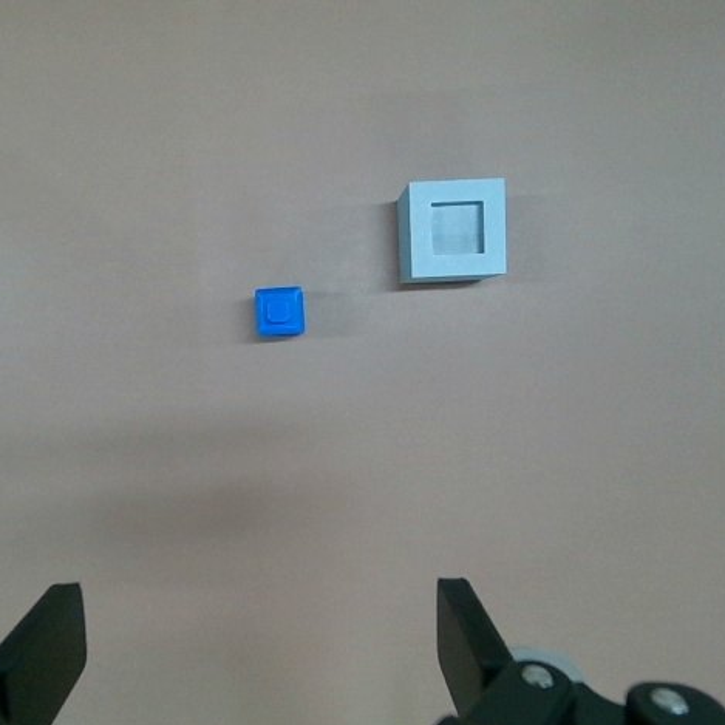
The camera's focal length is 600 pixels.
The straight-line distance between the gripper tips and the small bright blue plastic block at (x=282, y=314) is 43.7 cm.
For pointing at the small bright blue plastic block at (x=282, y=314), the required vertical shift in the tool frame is up.
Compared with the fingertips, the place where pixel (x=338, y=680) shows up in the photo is lower.
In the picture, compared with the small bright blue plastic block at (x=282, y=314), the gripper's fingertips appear lower.
